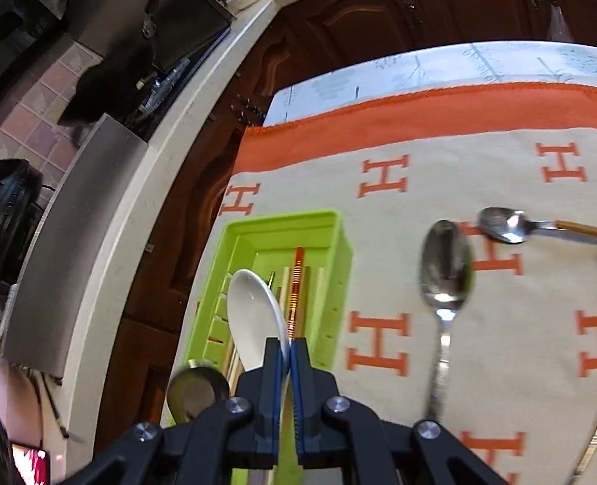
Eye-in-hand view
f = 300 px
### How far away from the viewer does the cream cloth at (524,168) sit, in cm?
~19.0 centimetres

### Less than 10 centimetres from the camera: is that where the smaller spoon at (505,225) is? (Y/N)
N

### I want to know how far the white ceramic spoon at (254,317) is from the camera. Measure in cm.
~13.4 centimetres

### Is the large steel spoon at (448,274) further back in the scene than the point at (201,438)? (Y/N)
Y

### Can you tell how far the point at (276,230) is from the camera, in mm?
~255 millimetres

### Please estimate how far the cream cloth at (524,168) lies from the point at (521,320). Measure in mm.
~129 millimetres

